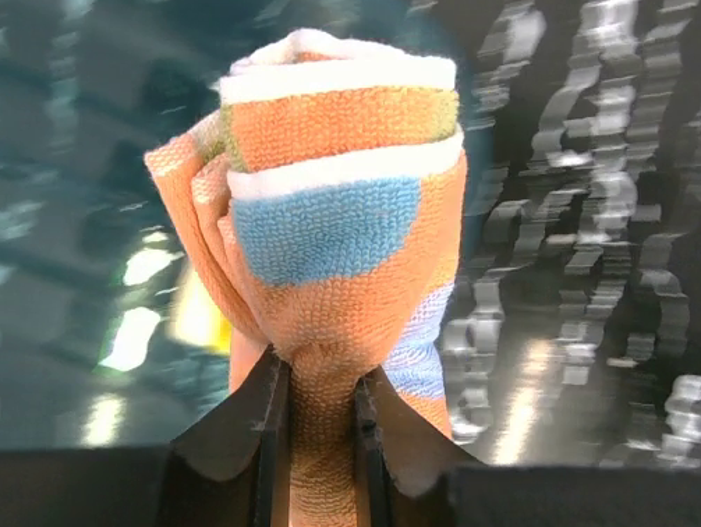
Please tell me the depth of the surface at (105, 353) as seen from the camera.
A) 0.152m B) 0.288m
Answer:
B
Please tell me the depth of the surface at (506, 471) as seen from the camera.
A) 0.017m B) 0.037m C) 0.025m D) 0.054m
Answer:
B
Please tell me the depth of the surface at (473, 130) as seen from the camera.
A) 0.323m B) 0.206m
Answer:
A
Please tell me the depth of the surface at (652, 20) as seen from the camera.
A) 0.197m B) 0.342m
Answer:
B
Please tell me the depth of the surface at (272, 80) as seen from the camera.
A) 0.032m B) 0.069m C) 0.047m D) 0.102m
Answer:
D
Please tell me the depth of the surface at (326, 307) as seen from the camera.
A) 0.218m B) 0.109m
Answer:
B
